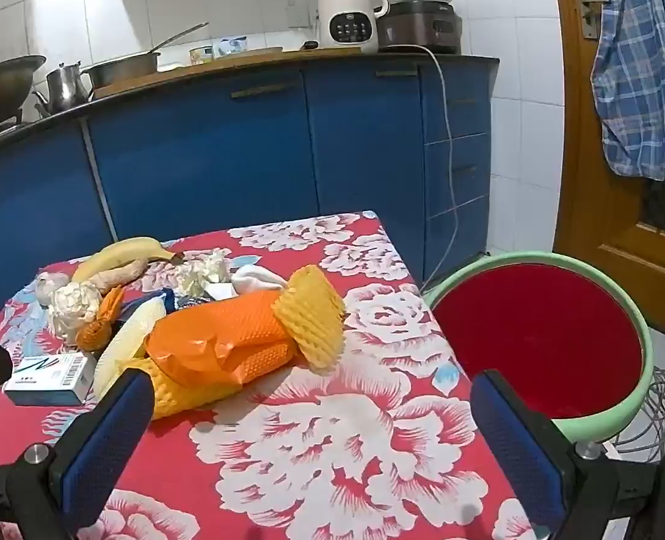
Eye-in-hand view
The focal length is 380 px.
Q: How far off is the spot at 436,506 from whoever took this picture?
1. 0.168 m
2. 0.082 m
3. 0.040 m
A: 1. 0.168 m
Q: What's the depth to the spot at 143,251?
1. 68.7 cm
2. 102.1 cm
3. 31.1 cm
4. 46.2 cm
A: 4. 46.2 cm
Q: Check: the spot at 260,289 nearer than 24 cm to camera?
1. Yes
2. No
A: 2. No
